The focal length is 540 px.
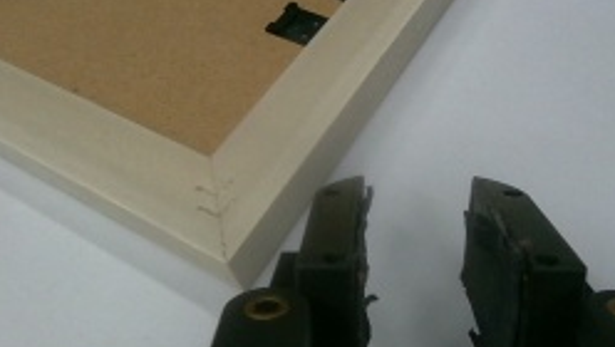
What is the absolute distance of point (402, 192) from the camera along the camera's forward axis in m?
0.15

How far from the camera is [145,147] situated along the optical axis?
0.491ft

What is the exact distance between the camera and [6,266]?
0.513 feet

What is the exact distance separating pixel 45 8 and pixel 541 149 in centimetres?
18.2

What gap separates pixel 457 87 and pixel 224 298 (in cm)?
9.7

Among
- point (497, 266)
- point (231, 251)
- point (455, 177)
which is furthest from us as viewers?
point (455, 177)

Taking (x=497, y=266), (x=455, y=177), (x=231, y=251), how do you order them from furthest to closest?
(x=455, y=177) → (x=231, y=251) → (x=497, y=266)

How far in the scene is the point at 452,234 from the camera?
0.468 feet

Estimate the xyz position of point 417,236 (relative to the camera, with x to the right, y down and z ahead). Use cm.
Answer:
(3.0, 1.7, 14.4)

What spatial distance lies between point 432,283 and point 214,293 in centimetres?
5.7

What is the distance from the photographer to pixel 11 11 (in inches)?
8.41

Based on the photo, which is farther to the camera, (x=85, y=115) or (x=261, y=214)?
(x=85, y=115)

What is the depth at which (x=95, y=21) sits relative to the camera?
0.20m

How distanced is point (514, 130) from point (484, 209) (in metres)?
0.08

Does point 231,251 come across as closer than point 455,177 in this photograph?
Yes

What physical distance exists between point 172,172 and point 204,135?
2.4 cm

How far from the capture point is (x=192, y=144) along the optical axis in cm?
16.2

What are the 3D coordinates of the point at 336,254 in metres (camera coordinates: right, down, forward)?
(0.004, 0.012, 0.077)

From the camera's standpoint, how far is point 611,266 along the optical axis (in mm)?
131

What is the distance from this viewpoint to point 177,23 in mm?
193

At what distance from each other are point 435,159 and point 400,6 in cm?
5.0

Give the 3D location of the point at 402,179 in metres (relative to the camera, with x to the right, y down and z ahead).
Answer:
(0.028, 0.002, 0.155)

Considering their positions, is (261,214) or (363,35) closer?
(261,214)
